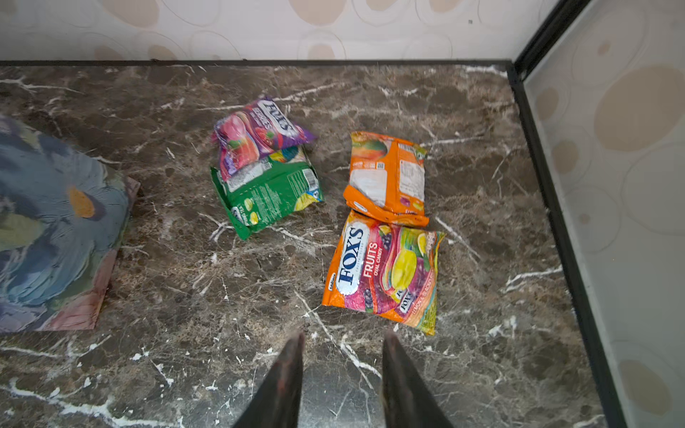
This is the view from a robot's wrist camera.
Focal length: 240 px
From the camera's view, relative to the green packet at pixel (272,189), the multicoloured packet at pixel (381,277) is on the right.
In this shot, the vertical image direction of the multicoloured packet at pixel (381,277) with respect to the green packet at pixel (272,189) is down.
